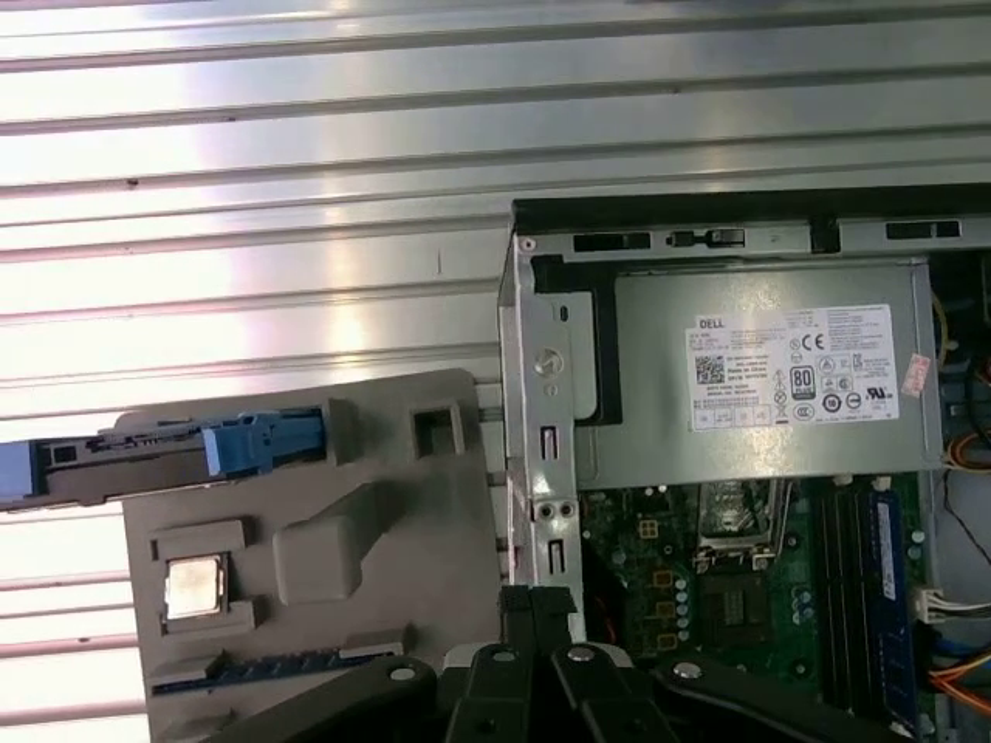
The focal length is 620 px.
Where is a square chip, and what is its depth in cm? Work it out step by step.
Position in the image: (734, 612)
Opposite edges: (734, 573), (734, 646)
Apparent span = 646 - 573 = 73 px
Real span ≈ 4.3 cm
Distance = focal length × real span / apparent span = 620 × 4.3 / 73 = 36.5 cm
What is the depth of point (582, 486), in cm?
21.9
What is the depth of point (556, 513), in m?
0.206
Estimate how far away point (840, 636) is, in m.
0.355
